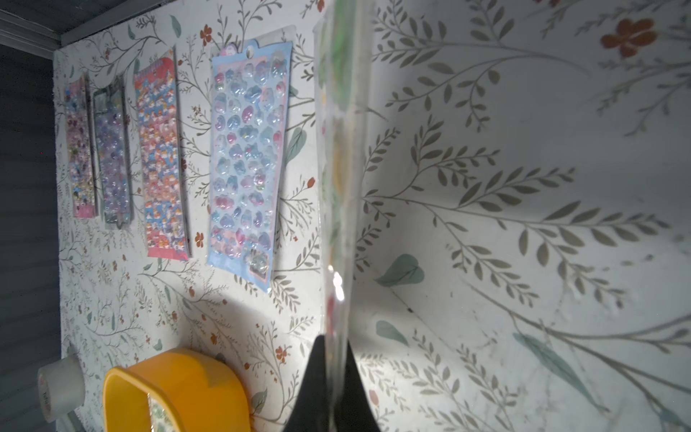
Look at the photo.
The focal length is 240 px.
[INFO] more distant of the point at column 144, row 173 / the point at column 578, row 250: the point at column 144, row 173
[INFO] more distant of the point at column 303, row 199 / the point at column 495, row 94: the point at column 303, row 199
[INFO] more distant of the point at column 68, row 352 / the point at column 589, row 59: the point at column 68, row 352
[INFO] the point at column 537, row 174 camera depth: 117 mm
